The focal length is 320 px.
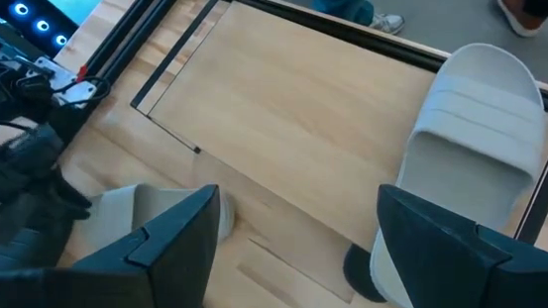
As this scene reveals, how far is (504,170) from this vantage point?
10.44 inches

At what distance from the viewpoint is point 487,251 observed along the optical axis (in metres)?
0.06

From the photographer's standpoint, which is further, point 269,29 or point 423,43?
point 423,43

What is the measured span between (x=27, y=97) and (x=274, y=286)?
0.49m

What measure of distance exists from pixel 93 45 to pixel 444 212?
784 mm

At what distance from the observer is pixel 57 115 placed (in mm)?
588

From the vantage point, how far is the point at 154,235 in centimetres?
7.1

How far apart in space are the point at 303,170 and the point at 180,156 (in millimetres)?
284

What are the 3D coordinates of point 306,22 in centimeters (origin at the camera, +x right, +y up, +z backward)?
(5.9, 23.7, -57.4)

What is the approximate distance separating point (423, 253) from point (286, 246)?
1.312 ft

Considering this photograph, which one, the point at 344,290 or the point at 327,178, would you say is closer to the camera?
the point at 327,178

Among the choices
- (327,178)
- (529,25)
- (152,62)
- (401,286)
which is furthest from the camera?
(529,25)

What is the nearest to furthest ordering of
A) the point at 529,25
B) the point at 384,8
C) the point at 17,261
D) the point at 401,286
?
the point at 401,286
the point at 17,261
the point at 529,25
the point at 384,8

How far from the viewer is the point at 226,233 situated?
0.49m

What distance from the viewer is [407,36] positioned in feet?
4.83

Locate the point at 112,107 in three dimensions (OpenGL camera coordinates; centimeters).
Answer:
(-31.3, 9.0, -62.4)

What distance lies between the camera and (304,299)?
0.44 meters

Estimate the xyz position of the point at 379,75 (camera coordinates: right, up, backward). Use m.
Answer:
(0.118, 0.088, -0.359)

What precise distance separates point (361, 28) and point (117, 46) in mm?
489

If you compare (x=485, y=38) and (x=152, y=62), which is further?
(x=485, y=38)

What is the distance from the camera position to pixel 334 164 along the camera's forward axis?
0.34 metres

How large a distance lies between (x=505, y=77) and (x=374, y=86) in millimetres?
122

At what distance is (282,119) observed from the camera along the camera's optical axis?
36.7cm
